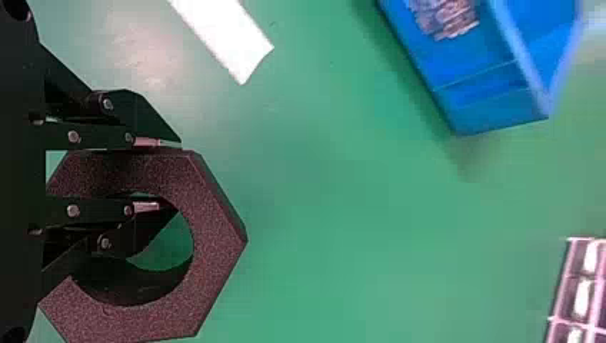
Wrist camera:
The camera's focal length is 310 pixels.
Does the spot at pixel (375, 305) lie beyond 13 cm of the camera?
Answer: Yes
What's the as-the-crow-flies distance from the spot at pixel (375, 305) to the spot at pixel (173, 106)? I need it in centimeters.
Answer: Roughly 25.8 cm
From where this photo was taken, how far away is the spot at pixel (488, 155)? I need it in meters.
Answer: Roughly 0.446 m
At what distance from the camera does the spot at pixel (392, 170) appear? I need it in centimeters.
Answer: Roughly 33.7 cm
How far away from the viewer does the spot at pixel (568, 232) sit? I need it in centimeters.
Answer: Roughly 56.9 cm
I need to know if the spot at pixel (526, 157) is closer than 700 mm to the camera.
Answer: Yes
